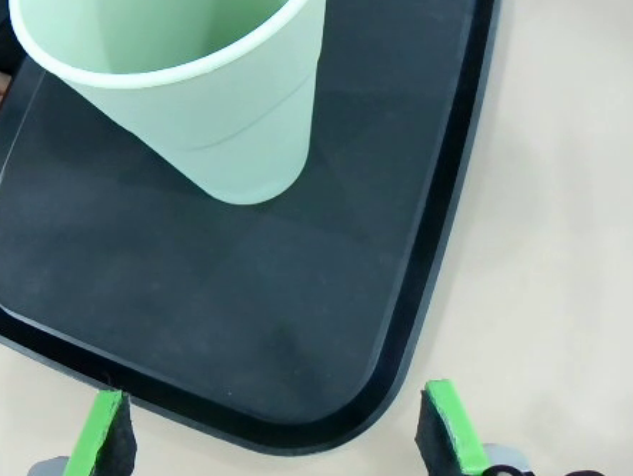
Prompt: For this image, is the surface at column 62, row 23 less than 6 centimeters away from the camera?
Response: No.

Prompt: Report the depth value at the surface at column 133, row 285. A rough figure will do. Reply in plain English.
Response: Roughly 26 centimeters.

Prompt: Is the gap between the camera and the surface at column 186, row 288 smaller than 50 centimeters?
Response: Yes.

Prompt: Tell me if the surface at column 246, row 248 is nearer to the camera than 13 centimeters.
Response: No.

